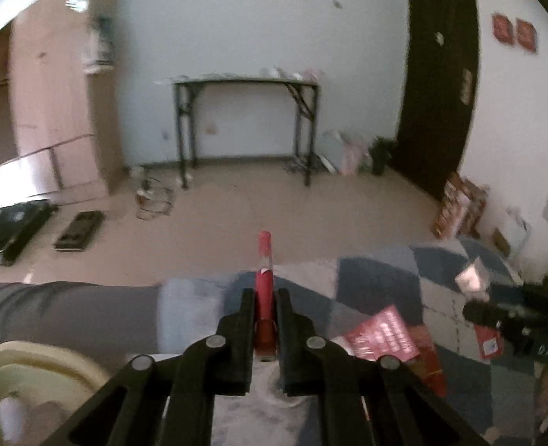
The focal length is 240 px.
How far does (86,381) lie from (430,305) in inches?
16.79

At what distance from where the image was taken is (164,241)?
1065 mm

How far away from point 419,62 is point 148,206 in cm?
240.0

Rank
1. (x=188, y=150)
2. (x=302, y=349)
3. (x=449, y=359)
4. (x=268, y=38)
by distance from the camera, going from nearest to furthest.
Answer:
1. (x=302, y=349)
2. (x=449, y=359)
3. (x=268, y=38)
4. (x=188, y=150)

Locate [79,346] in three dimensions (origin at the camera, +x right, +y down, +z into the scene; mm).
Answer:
(-226, 143, 181)

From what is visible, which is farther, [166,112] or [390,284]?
[166,112]

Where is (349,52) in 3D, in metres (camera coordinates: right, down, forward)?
(0.621, -1.369, 1.510)

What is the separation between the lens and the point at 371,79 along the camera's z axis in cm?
167.1

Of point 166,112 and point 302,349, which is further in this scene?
point 166,112

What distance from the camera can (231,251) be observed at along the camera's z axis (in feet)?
3.50

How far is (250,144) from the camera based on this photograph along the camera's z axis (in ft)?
6.13

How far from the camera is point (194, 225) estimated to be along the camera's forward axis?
3.909 ft

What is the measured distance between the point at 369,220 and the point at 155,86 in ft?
5.69

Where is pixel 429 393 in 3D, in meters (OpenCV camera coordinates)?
(0.049, 0.051, 0.047)

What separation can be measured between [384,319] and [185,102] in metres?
1.77

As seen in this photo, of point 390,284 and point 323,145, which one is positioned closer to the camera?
point 390,284

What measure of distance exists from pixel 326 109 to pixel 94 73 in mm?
1740

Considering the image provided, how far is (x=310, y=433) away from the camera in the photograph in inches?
6.01

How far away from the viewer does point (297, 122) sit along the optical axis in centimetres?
178.3

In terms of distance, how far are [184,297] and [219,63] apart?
1710 millimetres

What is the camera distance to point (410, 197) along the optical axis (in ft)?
5.61

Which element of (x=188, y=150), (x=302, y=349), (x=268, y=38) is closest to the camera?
(x=302, y=349)

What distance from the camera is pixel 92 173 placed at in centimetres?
123.1
